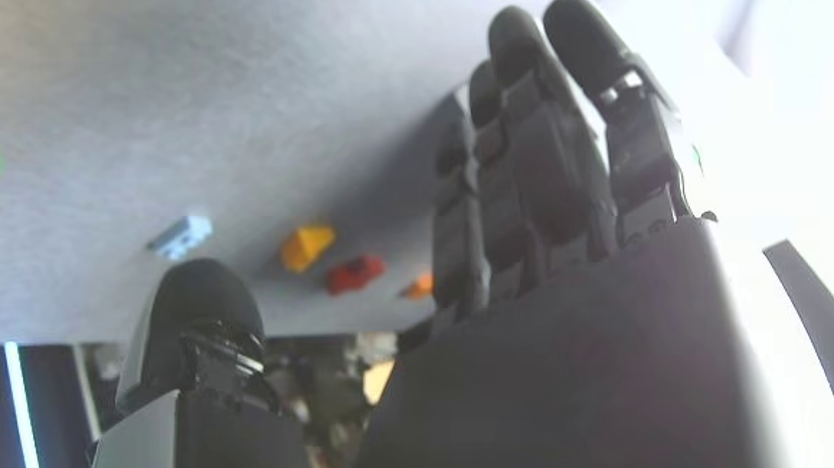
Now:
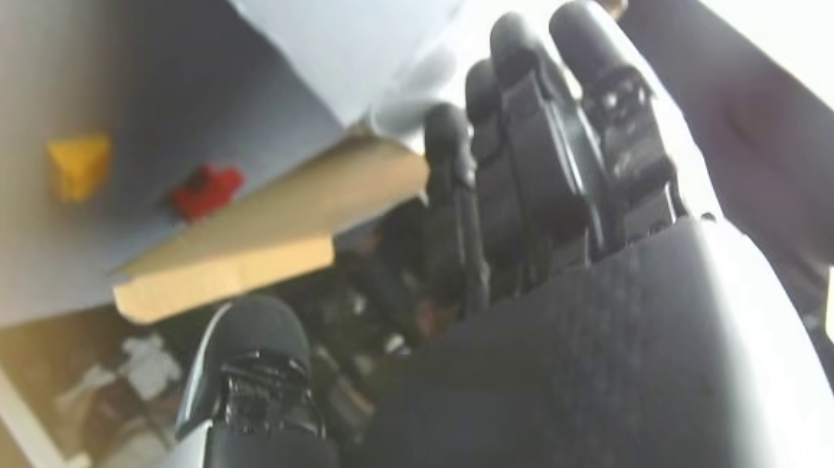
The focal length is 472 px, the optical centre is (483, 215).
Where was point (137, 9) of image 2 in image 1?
[407, 162]
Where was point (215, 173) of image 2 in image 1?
[369, 262]
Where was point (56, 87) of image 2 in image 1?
[333, 197]
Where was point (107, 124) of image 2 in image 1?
[338, 222]
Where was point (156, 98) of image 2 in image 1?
[375, 211]
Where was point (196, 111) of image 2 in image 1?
[389, 221]
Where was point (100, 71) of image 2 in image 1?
[361, 192]
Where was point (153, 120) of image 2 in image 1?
[363, 223]
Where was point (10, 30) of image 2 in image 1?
[338, 165]
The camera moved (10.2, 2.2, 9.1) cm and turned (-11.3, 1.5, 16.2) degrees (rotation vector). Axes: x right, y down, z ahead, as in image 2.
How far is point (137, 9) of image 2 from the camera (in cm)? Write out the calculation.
Match in image 1: (407, 162)
Lens distortion: small
Corrected for the turn = (407, 162) rotated by (11.3, -1.5, -16.2) degrees = (365, 92)
Parallax in x = 365 - 137 = 228 px
Pixels from centre = 365 - 483 = -118 px
Depth = (focal length · move right - pixels from centre · move ahead) / parallax = (472 · 10.2 - (-118) · 9.1) / 228 = (4814.4 - (-1073.8)) / 228 = 5888.2 / 228 = 25.8 cm
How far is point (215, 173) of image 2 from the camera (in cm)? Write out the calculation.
Match in image 1: (369, 262)
Lens distortion: small
Corrected for the turn = (369, 262) rotated by (11.3, -1.5, -16.2) degrees = (361, 202)
Parallax in x = 361 - 215 = 146 px
Pixels from centre = 361 - 483 = -122 px
Depth = (focal length · move right - pixels from centre · move ahead) / parallax = (472 · 10.2 - (-122) · 9.1) / 146 = (4814.4 - (-1110.2)) / 146 = 5924.6 / 146 = 40.6 cm
